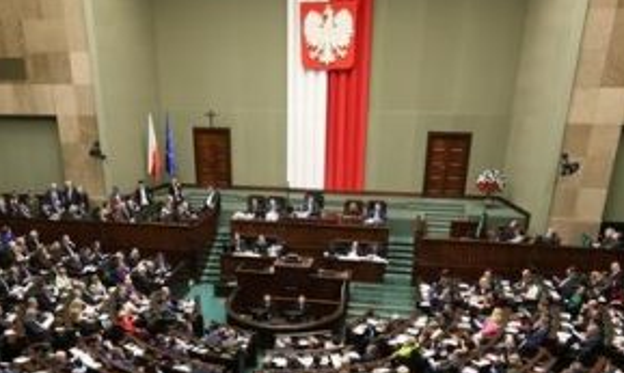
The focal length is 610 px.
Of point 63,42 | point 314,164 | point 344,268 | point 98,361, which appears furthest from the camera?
point 314,164

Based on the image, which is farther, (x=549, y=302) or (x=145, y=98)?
(x=145, y=98)

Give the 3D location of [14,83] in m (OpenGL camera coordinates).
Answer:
(-9.08, 3.07, -18.47)

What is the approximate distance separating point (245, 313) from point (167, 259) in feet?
10.3

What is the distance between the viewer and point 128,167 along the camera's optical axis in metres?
19.6

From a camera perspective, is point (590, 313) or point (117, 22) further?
point (117, 22)

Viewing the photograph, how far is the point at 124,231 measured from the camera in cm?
1592

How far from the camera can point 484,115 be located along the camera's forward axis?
2071 centimetres

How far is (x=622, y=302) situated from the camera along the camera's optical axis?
12.7 meters

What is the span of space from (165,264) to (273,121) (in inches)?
319

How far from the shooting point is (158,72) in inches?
861

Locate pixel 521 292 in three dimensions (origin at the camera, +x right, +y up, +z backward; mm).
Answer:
(4430, -2323, -13205)

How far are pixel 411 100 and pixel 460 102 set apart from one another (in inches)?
62.2

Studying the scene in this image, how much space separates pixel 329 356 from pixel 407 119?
12015mm

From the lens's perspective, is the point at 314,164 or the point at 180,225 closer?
the point at 180,225

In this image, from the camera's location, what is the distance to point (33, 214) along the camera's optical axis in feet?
55.3

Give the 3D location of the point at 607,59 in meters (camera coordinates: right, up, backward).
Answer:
(7.09, 2.95, -15.95)

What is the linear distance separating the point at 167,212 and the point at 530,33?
1198 centimetres

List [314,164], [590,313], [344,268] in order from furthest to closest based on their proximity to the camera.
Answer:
[314,164] → [344,268] → [590,313]

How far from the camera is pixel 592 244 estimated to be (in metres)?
15.4

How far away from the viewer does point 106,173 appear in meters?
18.7

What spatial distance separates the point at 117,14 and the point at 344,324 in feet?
39.5

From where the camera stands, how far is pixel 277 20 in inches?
820
